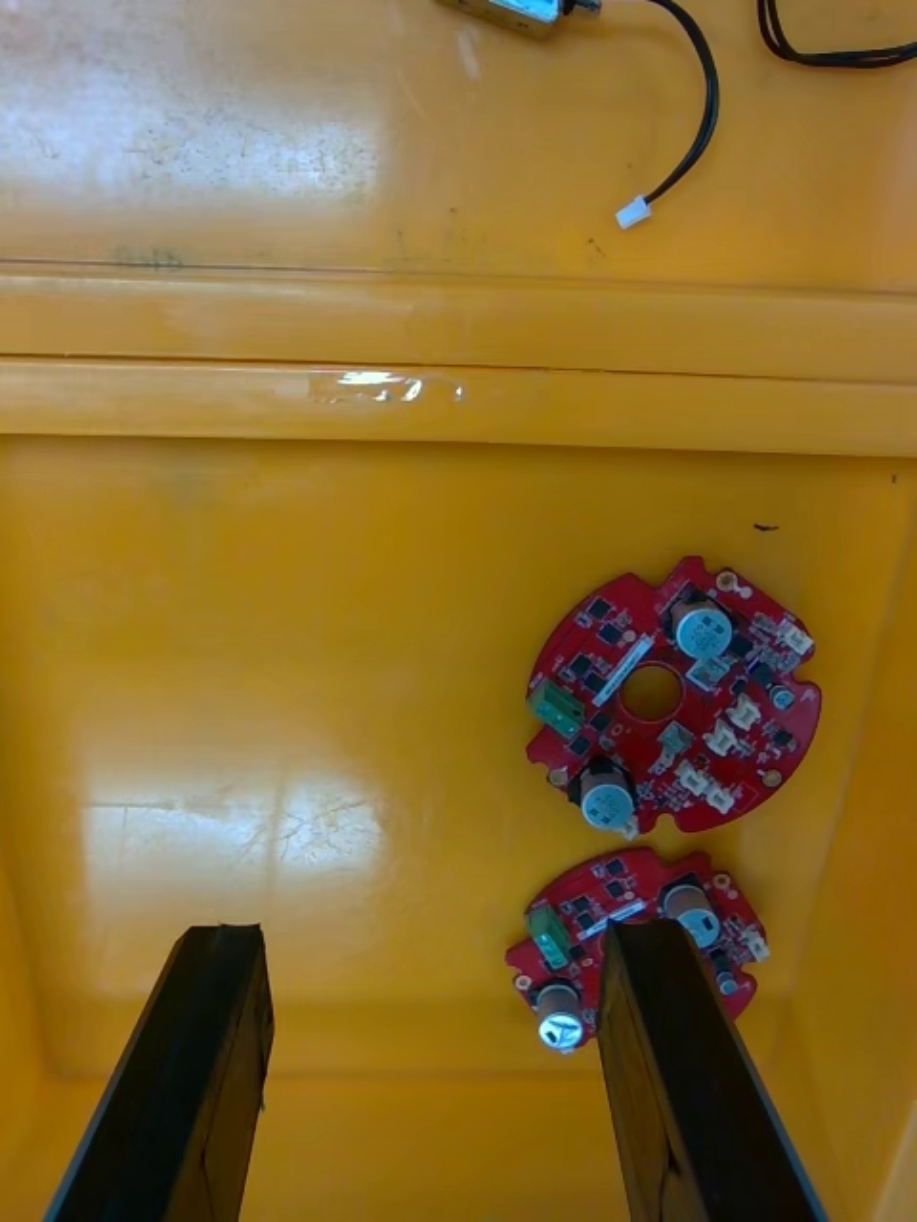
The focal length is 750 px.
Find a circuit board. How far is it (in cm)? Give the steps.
Location: (740, 718)
Edges: (573, 801), (773, 601)
Span in the image = sqrt((773 - 573)**2 + (801 - 601)**2) = 283 px
Real span ~ 8.9 cm
Distance from the camera = focal length * real span / span in the image = 750 * 8.9 / 283 = 23.6 cm
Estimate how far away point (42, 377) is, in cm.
14.9
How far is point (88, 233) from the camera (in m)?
0.199
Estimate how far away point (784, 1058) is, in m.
0.303
